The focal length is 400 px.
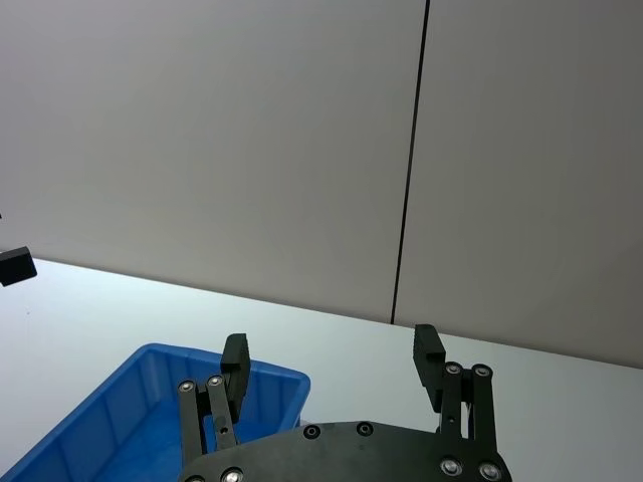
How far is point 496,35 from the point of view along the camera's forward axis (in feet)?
1.361

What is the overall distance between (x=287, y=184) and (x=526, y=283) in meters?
0.338

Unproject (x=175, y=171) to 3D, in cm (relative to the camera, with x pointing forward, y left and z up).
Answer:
(59.5, 21.7, 10.6)

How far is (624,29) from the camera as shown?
1.253ft

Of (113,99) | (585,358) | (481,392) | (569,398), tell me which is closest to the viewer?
(481,392)

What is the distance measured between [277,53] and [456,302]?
39.9cm

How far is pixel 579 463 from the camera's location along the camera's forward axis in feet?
1.206

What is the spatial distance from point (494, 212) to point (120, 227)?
22.87 inches

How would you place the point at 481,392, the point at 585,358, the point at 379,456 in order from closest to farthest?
the point at 379,456 → the point at 481,392 → the point at 585,358

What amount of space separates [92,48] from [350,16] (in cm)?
37.6

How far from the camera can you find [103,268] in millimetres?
708

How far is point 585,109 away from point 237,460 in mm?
479

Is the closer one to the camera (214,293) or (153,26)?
(153,26)

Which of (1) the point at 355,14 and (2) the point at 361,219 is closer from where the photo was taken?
(1) the point at 355,14

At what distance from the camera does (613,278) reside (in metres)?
0.467

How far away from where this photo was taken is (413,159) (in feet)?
1.597

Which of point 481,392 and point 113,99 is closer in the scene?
point 481,392

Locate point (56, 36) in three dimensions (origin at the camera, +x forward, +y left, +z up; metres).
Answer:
(0.569, 0.381, 0.298)

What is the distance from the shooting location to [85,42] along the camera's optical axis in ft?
1.836

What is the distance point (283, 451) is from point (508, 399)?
426 mm

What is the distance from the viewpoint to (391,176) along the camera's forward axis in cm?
50.2

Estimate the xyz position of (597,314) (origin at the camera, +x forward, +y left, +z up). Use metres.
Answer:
(0.487, -0.345, -0.091)

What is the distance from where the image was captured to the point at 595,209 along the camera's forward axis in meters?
0.446
